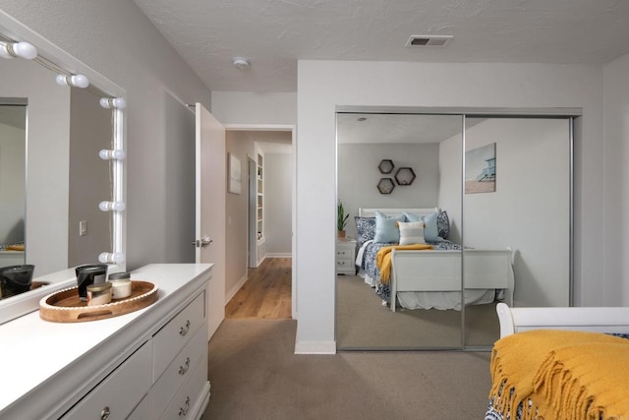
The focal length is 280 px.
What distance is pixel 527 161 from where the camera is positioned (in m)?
2.54

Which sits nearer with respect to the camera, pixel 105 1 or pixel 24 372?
pixel 24 372

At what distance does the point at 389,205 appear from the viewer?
2.58m

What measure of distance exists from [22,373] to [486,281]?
2921mm

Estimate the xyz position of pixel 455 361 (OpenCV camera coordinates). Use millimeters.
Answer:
(1152, 1236, 2320)

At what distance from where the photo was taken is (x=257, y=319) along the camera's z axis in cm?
312

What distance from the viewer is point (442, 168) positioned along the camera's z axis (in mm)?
2535

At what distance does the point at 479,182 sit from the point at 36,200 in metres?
2.88

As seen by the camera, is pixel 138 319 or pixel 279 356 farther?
pixel 279 356

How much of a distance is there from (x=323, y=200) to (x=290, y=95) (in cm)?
141

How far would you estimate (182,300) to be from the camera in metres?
1.43

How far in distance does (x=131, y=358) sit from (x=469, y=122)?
2.84 meters

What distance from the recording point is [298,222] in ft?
7.89

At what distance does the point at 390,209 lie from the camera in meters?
2.58

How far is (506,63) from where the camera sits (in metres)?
2.48

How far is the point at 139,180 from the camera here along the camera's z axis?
185cm

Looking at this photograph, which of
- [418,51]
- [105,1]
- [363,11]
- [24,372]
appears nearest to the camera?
[24,372]

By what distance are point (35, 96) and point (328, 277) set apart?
207cm

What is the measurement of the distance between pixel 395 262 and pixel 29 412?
236cm

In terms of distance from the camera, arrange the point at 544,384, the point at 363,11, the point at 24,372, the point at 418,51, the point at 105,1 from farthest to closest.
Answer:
the point at 418,51, the point at 363,11, the point at 105,1, the point at 544,384, the point at 24,372

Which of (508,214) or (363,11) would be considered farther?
(508,214)

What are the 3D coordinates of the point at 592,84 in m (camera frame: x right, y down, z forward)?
(2.45, -1.11, 2.51)

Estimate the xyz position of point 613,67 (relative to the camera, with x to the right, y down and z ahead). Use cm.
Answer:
(256, -122, 244)
